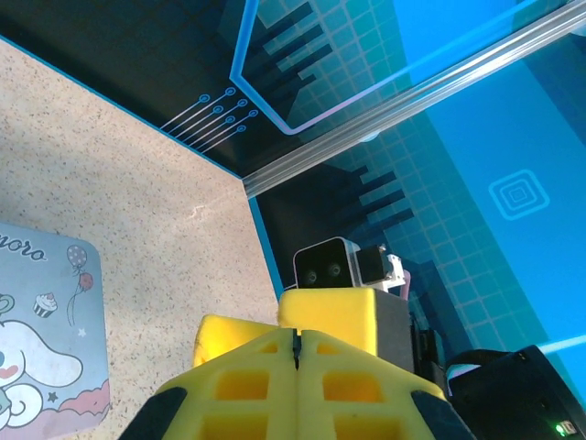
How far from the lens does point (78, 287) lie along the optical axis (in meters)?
0.248

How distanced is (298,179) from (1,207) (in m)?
0.589

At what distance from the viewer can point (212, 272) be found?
0.544 meters

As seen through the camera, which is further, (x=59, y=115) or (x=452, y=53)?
(x=452, y=53)

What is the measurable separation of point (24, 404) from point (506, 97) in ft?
2.633

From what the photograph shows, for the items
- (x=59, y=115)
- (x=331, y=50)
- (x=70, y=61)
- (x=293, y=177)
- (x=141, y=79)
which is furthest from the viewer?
(x=293, y=177)

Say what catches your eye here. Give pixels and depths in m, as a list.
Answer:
- key (295, 346): 0.080 m
- cartoon tin (46, 349): 0.212 m

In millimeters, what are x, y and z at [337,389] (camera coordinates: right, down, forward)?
(9, 34, 71)

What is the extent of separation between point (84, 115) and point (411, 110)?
0.590 m

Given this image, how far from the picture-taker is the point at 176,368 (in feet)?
1.298

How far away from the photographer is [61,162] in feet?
1.236

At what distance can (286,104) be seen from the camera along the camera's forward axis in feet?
2.163

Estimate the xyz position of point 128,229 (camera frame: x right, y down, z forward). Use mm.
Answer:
(-195, 12, 422)

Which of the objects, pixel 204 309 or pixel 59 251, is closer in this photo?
pixel 59 251

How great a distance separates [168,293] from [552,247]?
0.608 meters

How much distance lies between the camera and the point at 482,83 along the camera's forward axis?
27.36 inches

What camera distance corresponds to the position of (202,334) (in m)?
0.159

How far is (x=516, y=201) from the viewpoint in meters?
0.627
